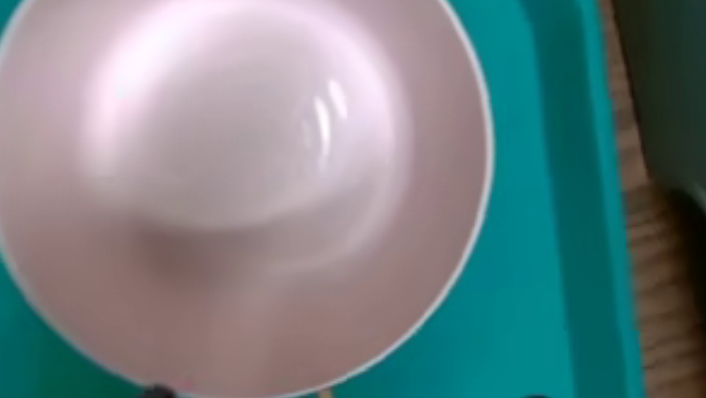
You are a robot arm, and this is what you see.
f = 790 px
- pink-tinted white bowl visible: yes
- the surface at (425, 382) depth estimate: 0.241 m
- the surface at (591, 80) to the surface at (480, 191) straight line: 0.062 m
